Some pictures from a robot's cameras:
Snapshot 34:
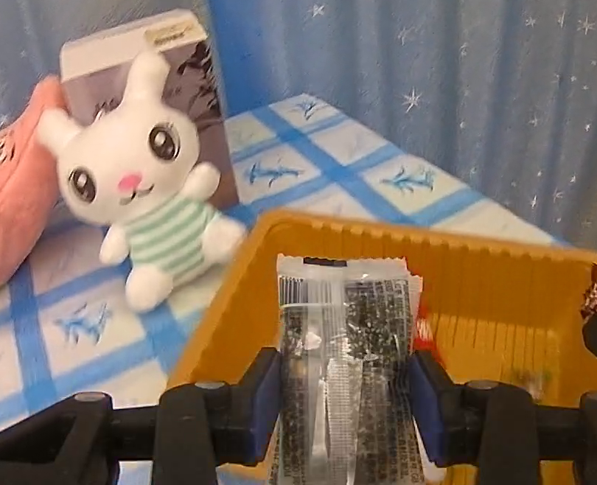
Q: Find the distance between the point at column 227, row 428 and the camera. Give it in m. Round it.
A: ~0.10 meters
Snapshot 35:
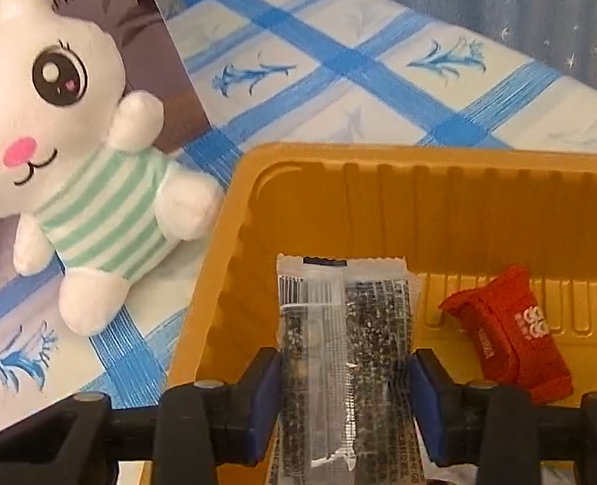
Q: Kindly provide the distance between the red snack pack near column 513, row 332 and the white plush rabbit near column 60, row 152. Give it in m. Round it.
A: ~0.22 meters
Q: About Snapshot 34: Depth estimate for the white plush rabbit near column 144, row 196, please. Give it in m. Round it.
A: ~0.42 meters
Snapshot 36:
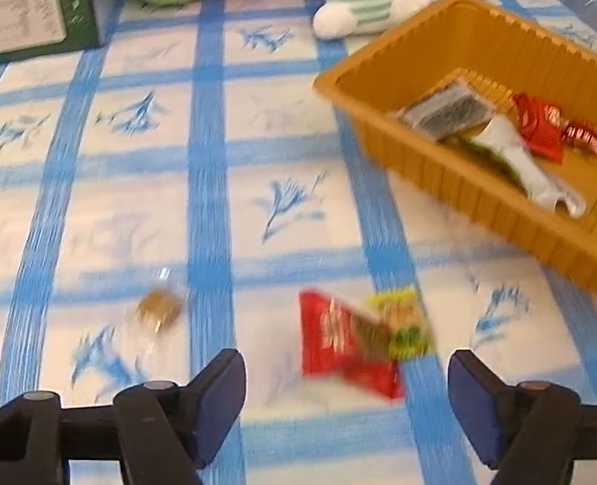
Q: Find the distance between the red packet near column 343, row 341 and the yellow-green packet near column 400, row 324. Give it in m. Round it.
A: ~0.05 meters
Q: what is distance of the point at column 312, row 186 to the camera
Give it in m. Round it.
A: ~0.39 meters
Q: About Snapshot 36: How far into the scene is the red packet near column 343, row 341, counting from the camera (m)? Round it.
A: ~0.27 meters
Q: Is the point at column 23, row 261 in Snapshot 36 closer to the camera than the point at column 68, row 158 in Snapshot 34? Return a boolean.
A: true
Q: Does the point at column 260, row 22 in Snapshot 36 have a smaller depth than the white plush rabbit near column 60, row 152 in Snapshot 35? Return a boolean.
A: false
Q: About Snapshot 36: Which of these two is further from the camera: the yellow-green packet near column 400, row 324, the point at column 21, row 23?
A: the point at column 21, row 23
